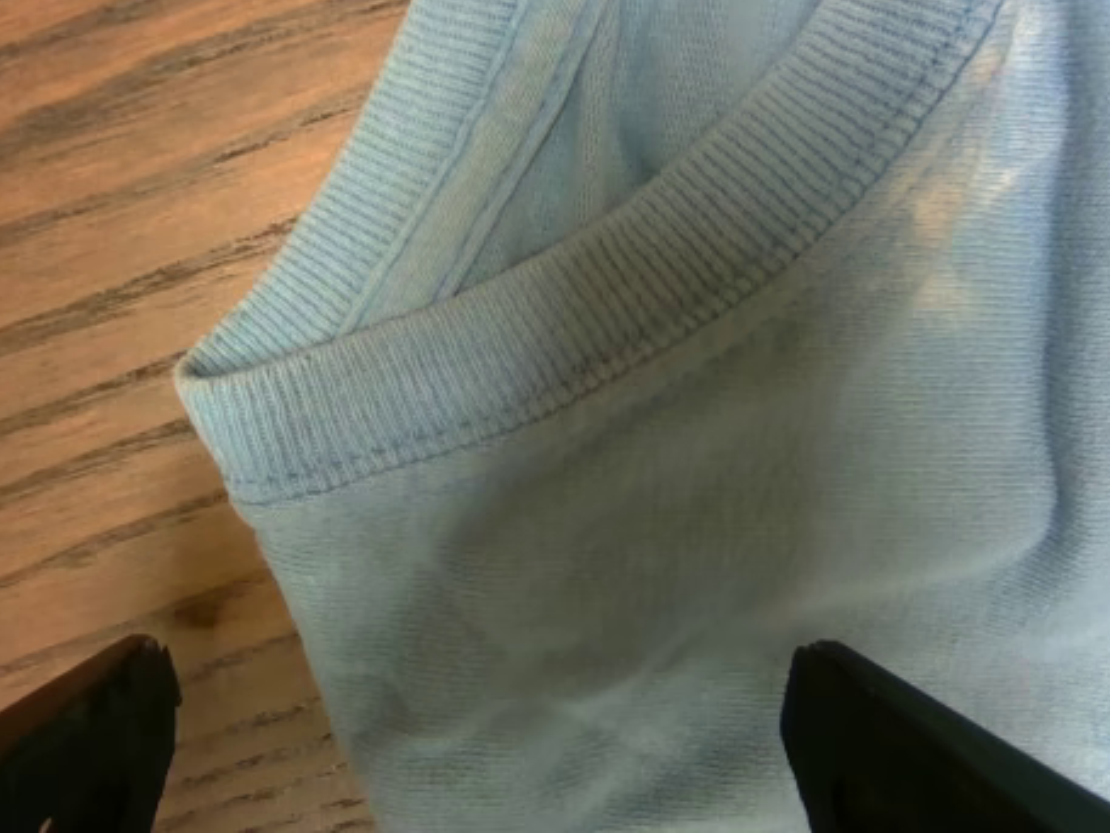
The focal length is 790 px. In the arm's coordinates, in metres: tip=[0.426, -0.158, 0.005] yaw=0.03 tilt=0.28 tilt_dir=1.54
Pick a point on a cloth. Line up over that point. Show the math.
Cloth: at (732, 360)
Spot straight below the gripper: (476, 637)
Gap right in the picture ≈ 0.031 m
Gap up in the picture ≈ 0.038 m
Picture right, in the arm's axes = (cos(yaw), sin(yaw)) = (cos(0.03), sin(0.03)) = (1.000, 0.030)
Picture up, in the arm's axes = (-sin(yaw), cos(yaw)) = (-0.030, 1.000)
Move = gap right * picture right + gap up * picture up = 0.031 * (1.000, 0.030) + 0.038 * (-0.030, 1.000) = (0.030, 0.039) m
Target = tip + move = (0.426, -0.158) + (0.030, 0.039) = (0.456, -0.119) m
Distance to move = sqrt(0.030^2 + 0.039^2) = 0.049 m
Lined up to begin with (within 0.02 m)? 0.049 >= 0.02, so no
